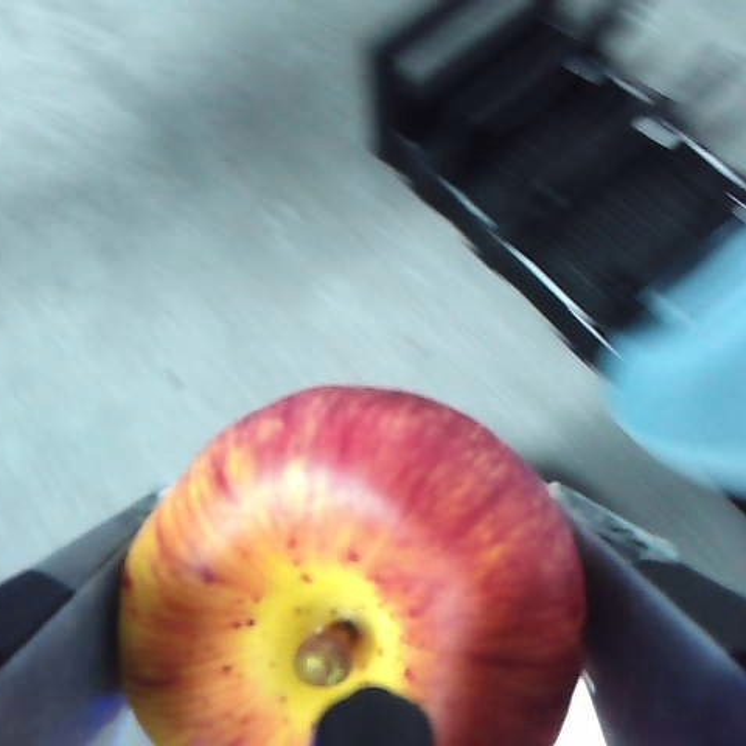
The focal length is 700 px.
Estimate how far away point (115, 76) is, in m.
0.391
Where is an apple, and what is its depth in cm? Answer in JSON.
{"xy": [355, 540], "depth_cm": 8.7}
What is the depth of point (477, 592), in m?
0.086
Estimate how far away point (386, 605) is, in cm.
8.7
